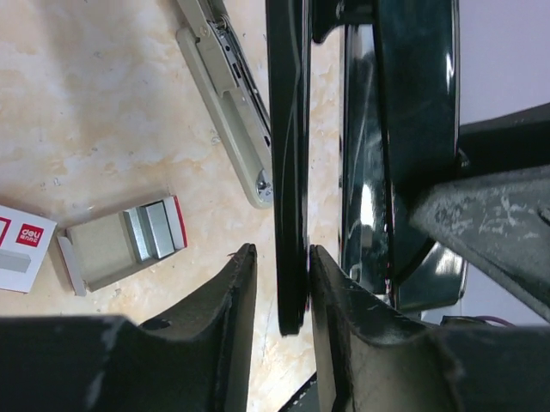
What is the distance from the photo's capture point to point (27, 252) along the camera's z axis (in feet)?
0.619

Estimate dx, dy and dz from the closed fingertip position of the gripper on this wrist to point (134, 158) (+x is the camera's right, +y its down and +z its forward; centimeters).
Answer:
(-9.3, -5.0, 8.9)

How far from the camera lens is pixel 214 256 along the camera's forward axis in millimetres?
290

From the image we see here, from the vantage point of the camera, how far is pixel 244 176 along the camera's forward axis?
0.980 ft

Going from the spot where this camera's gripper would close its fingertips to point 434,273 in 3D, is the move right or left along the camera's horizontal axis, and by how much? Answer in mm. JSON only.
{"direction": "right", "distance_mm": 50}

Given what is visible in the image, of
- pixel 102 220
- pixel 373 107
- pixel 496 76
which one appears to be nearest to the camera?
pixel 373 107

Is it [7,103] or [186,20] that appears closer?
[7,103]

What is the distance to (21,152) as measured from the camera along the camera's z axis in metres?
0.194

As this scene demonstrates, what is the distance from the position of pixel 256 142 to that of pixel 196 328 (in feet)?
0.742

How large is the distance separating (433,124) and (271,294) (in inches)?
10.40

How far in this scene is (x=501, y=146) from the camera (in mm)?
119

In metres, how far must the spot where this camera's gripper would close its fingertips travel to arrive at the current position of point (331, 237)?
0.265

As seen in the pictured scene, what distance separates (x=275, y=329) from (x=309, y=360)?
7.5 centimetres

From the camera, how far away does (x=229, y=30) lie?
252 mm

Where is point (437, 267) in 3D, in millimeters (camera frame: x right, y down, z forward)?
(54, 20, 122)

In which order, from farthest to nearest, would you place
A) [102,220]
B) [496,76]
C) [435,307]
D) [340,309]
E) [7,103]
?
1. [496,76]
2. [102,220]
3. [7,103]
4. [435,307]
5. [340,309]

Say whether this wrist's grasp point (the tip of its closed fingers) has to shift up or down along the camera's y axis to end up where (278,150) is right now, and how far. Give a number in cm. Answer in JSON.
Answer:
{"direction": "up", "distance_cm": 3.4}

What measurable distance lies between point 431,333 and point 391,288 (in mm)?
97

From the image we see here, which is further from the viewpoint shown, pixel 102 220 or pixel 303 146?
pixel 102 220

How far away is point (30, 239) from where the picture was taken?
7.45 inches

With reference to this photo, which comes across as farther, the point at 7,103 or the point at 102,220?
the point at 102,220

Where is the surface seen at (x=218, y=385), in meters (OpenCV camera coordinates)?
(-0.009, 0.030, 0.063)

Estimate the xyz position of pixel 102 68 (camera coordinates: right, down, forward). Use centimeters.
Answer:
(-10.2, -8.2, 22.1)

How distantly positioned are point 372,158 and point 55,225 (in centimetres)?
17.1

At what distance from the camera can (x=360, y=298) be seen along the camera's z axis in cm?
9.1

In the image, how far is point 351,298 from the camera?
0.091 m

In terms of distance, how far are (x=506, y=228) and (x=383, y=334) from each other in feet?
0.212
